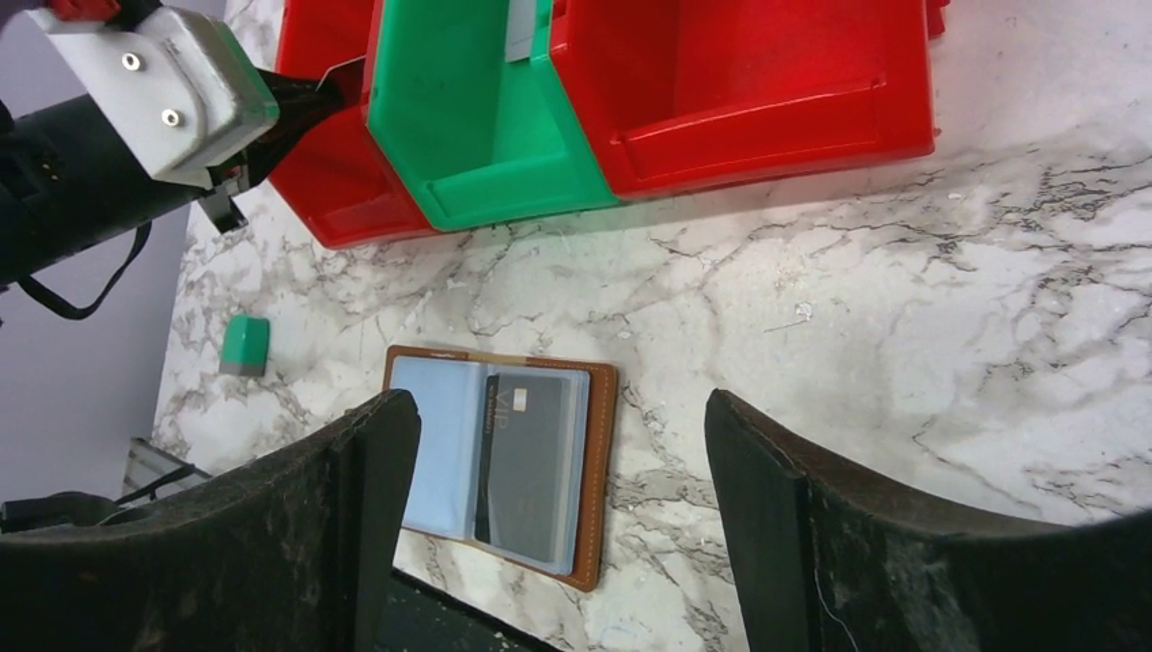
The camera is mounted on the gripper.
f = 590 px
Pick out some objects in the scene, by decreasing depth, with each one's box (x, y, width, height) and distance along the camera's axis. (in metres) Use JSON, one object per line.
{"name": "small green block", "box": [220, 314, 50, 62], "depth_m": 0.487}
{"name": "red plastic bin", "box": [269, 0, 168, 249], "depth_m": 0.354}
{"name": "green plastic bin", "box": [368, 0, 250, 230], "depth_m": 0.334}
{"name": "red plastic bin", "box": [550, 0, 397, 198], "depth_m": 0.269}

